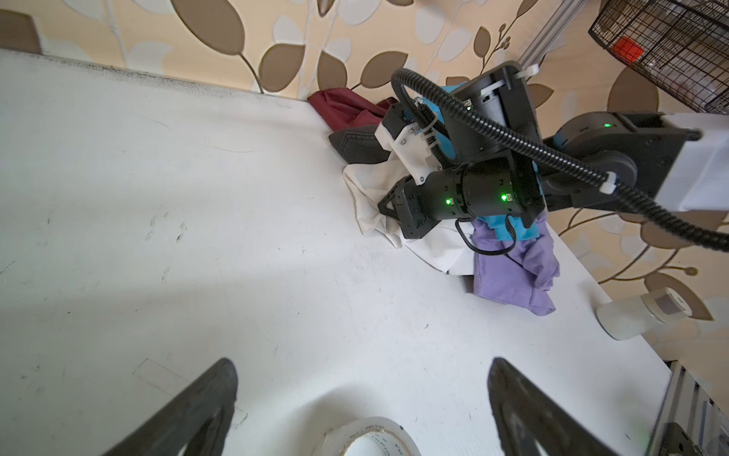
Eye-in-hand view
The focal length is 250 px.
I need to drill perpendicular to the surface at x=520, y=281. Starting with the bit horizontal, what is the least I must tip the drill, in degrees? 58
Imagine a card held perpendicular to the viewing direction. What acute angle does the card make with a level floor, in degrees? 45
